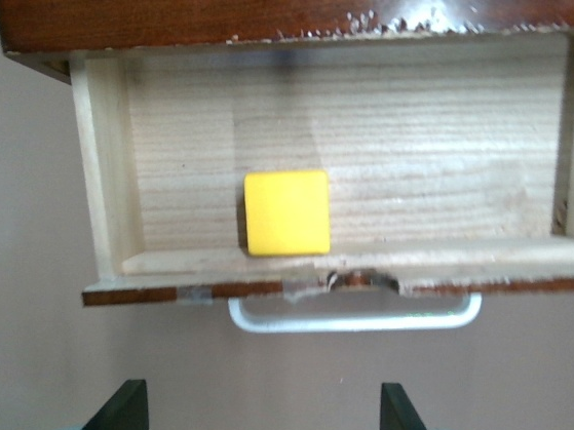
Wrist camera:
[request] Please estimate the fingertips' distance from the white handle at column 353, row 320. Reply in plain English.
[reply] Straight-line range from the fingertips to the white handle at column 353, row 320: 4.5 in.
